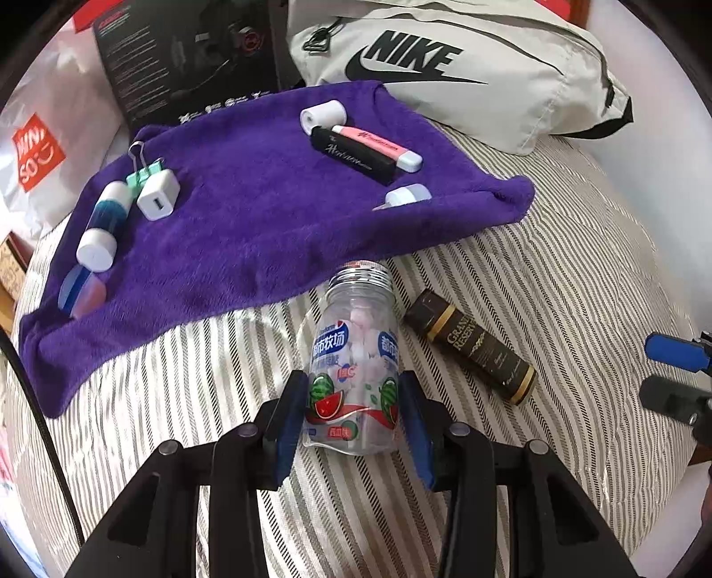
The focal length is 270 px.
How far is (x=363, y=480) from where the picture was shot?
10.5 cm

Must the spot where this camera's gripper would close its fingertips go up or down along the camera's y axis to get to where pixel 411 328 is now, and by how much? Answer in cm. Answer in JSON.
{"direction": "up", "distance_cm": 2.4}

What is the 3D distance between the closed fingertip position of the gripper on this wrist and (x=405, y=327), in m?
0.038

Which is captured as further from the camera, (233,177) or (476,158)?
(476,158)

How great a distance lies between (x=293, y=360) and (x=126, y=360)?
0.114 metres

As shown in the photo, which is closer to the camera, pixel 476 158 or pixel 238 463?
pixel 238 463

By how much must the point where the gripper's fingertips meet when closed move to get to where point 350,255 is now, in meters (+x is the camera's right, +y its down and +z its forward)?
(-0.001, -0.061, 0.004)

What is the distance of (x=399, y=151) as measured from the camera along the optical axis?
18.1 cm

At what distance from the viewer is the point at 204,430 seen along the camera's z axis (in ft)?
0.372

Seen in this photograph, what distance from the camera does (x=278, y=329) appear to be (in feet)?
0.451

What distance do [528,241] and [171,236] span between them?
261mm

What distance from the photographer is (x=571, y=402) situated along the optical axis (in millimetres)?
116

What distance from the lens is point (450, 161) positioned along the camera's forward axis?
0.517 feet

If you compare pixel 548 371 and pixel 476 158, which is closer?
pixel 548 371

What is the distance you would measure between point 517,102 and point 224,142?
0.938 ft

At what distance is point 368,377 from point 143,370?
0.437 feet

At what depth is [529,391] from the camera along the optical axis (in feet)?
0.371

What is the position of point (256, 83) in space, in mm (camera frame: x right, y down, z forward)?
(-117, -277, 236)

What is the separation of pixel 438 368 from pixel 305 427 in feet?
0.234

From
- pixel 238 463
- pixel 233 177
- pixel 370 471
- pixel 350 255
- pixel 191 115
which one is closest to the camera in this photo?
pixel 238 463

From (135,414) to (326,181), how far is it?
19.9 cm

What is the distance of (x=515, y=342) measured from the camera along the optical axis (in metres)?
0.134

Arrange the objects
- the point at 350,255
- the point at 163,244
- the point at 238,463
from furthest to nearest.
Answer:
1. the point at 163,244
2. the point at 350,255
3. the point at 238,463

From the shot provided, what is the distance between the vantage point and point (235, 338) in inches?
5.29

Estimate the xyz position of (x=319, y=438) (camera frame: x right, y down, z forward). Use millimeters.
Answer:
(-12, 46, 88)

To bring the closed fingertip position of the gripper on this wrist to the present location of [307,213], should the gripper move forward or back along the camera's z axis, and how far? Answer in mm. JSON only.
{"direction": "forward", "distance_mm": 37}

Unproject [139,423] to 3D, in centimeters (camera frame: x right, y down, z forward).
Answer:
(-12.2, 6.7, 11.1)
